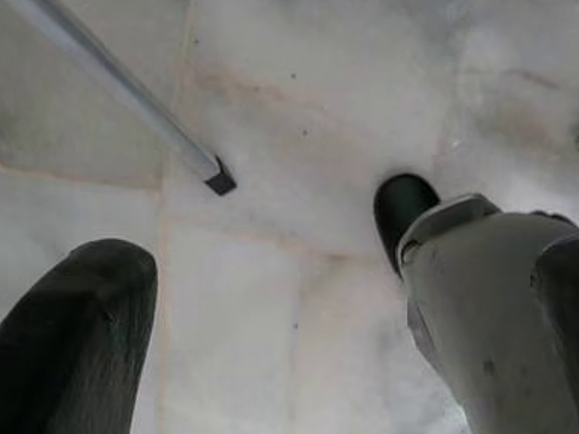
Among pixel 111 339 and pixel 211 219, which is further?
pixel 211 219

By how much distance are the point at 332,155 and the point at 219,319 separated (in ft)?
0.679

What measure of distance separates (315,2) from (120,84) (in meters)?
0.232

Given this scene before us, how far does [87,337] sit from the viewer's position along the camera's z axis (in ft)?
0.232

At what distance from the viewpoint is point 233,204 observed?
0.630 meters

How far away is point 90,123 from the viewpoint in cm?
63.0

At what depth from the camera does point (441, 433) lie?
645 millimetres

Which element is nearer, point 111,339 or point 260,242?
point 111,339

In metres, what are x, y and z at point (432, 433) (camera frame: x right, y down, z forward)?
(0.153, 0.231, 0.646)

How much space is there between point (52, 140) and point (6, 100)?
0.061 meters

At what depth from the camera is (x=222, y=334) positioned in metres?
0.647

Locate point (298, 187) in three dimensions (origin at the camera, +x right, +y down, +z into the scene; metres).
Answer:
(0.010, -0.030, 0.624)

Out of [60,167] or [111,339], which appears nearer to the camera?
[111,339]

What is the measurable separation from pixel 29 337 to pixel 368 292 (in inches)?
22.77

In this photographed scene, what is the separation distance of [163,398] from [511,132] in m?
0.456

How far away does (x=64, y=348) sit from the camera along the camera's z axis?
6.7 centimetres

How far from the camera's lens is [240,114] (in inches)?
24.41

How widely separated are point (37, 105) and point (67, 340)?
62.2 cm

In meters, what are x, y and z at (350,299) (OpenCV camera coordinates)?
(0.064, 0.086, 0.634)

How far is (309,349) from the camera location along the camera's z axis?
643 mm

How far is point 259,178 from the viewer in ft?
2.054
